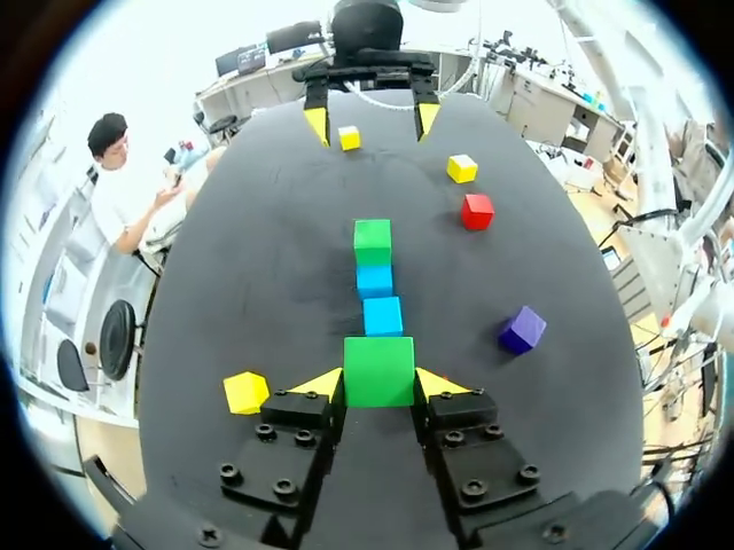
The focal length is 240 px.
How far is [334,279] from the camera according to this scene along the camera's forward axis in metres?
0.25

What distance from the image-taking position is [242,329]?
0.23m

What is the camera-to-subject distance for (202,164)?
0.83m

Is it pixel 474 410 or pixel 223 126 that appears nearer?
pixel 474 410

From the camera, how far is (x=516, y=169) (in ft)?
1.12

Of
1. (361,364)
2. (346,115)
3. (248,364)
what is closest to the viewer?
(361,364)

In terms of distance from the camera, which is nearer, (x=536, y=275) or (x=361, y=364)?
(x=361, y=364)

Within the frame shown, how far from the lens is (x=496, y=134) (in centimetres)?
40.4

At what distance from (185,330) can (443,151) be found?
0.47m

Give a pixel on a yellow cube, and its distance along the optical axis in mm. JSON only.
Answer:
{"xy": [244, 392], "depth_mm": 166}

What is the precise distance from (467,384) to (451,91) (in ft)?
1.29

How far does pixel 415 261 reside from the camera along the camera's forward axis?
25.5 centimetres

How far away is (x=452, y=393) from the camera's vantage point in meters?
0.08

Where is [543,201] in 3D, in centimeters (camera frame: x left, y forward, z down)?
(-26.1, 30.3, -12.6)

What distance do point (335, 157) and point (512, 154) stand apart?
13.02 inches

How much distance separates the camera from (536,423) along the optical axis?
0.535 ft

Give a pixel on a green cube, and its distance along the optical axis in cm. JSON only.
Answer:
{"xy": [377, 368], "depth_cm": 9.9}

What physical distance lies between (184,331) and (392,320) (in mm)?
255

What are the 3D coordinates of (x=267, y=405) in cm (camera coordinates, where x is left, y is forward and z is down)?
(3.6, 6.5, 4.1)
